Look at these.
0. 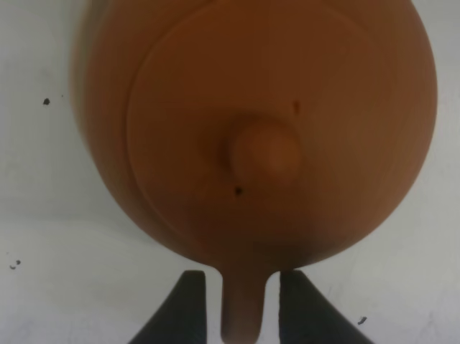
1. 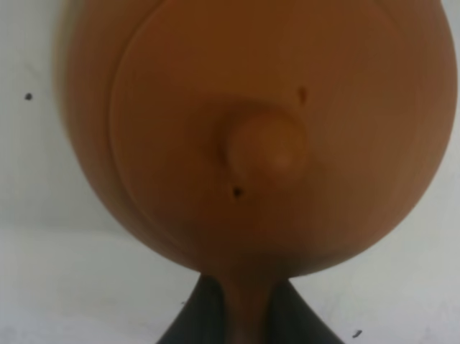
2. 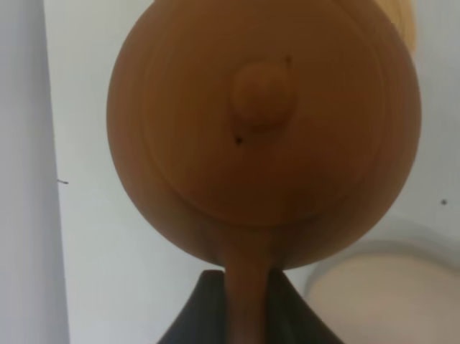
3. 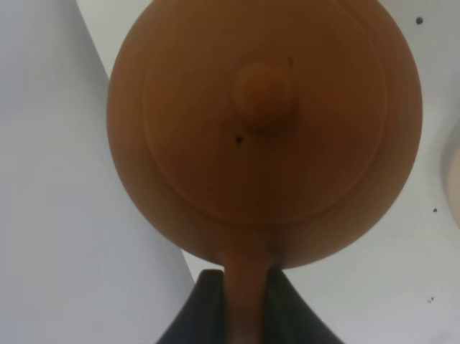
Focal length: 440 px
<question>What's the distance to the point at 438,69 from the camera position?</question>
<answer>19.4 cm</answer>
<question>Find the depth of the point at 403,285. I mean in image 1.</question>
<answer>18.6 cm</answer>
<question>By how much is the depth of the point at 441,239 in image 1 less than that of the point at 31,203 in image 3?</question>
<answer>12.0 cm</answer>
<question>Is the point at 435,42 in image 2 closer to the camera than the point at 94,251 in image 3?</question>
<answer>yes</answer>
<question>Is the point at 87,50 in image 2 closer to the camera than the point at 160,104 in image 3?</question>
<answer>no</answer>
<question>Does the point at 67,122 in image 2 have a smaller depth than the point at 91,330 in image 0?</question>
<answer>no</answer>
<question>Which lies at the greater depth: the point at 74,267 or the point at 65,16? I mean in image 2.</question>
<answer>the point at 74,267</answer>
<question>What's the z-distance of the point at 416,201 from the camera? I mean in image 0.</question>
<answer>17.9 cm</answer>
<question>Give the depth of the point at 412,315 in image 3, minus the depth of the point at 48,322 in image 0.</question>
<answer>5.6 cm</answer>
